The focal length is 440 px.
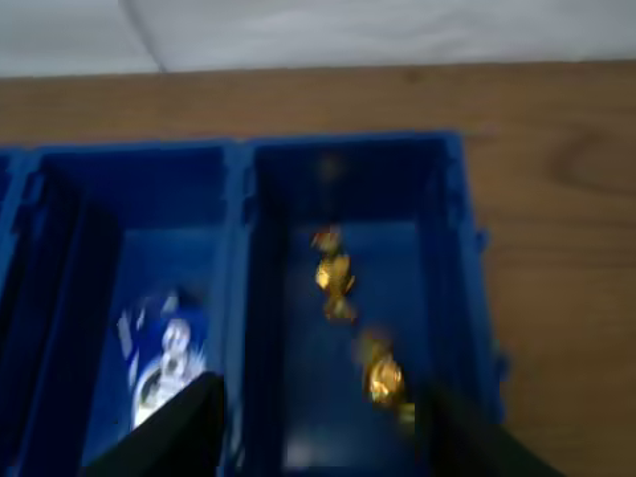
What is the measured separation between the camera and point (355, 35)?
0.302 meters

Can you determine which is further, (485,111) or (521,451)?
(485,111)

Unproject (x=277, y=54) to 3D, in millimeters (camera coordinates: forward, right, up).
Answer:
(321, -29, 135)

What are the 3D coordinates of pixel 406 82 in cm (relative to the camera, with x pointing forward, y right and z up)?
(31.8, 6.5, 11.5)

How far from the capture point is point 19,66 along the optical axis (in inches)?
13.00

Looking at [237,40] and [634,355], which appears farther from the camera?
[237,40]

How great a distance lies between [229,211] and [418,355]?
0.127m

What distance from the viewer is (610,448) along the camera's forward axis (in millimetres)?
211

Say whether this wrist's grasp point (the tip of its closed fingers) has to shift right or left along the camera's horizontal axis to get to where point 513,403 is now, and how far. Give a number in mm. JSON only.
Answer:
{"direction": "right", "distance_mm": 100}

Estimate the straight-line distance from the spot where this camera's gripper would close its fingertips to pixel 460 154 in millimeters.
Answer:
130

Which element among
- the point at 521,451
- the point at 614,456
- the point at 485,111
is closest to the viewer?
the point at 521,451

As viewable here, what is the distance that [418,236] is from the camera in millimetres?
261

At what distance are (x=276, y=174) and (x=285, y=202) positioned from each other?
0.027m

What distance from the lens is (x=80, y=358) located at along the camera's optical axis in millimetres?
224

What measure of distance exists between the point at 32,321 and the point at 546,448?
25.3cm

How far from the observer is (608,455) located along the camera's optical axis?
0.210 m

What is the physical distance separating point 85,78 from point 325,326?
270 mm

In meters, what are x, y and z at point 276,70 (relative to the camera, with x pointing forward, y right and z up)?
(0.332, -0.031, 0.128)

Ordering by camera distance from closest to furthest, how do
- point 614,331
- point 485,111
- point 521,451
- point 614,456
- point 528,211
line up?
point 521,451 → point 614,456 → point 614,331 → point 528,211 → point 485,111

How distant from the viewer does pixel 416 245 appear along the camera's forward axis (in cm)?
26.0

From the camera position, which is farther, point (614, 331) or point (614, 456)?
point (614, 331)

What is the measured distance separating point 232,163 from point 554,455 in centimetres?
21.2

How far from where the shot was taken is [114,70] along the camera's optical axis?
337 mm

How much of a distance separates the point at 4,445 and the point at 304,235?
17.3cm

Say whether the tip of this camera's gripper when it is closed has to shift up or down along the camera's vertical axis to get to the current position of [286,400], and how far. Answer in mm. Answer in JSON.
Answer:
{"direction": "down", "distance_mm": 54}

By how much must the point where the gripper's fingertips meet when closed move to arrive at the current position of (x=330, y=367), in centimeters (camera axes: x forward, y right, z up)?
(13.4, 0.4, -3.8)

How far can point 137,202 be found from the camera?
24.7cm
